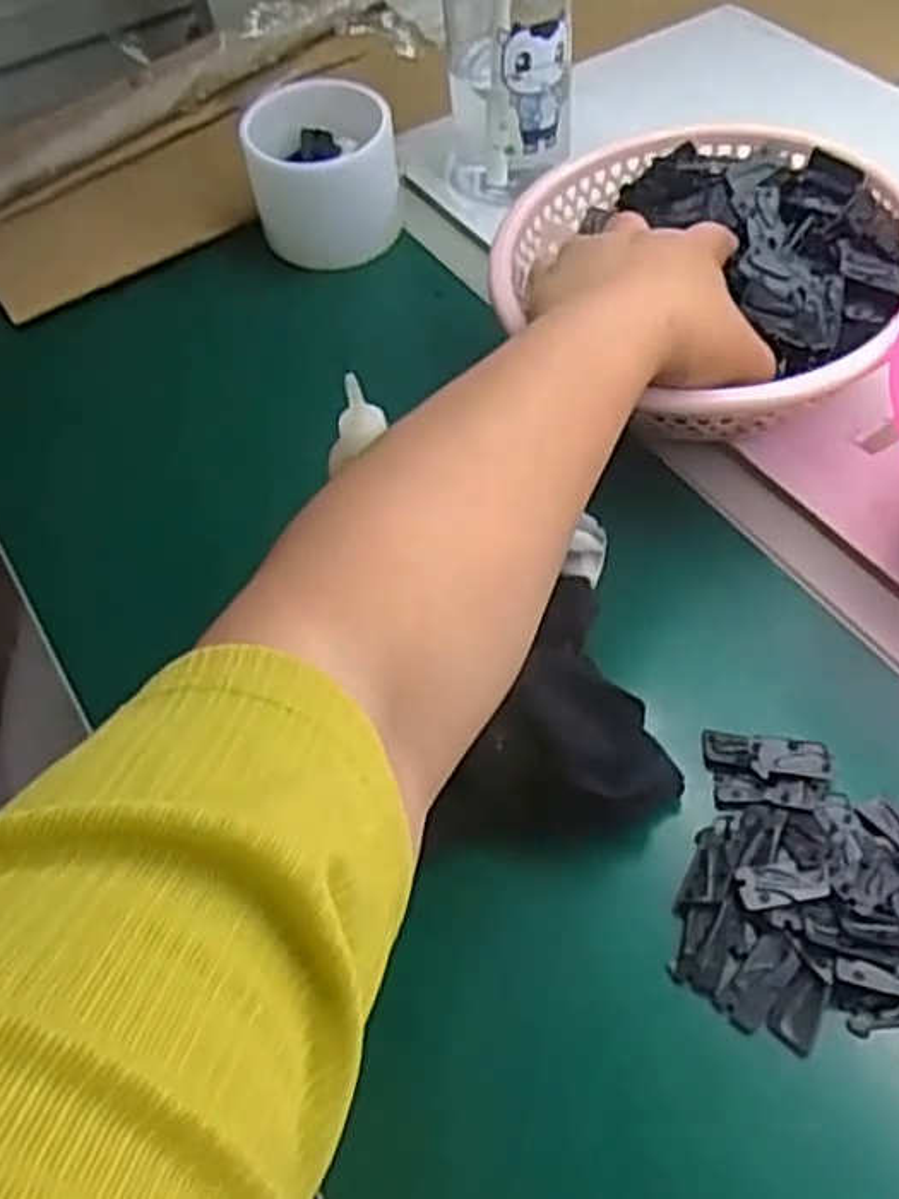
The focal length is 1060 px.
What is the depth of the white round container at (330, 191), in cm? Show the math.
Opposite edges: (320, 76), (320, 271)
Actual span ≈ 11.7 cm
Apparent span = 271 - 76 = 195 px
Depth = focal length · actual span / apparent span = 1060 · 11.7 / 195 = 63.6 cm
